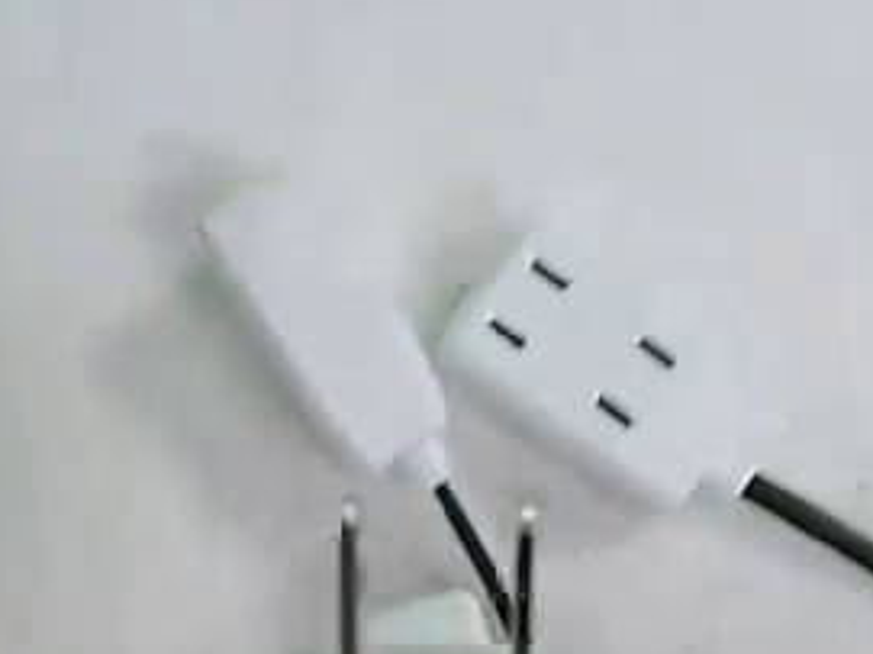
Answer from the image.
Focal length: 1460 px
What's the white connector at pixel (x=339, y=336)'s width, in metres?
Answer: 0.020 metres
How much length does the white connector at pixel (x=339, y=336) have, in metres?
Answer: 0.053 metres
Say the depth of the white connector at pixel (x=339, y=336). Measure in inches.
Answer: 9.3 inches
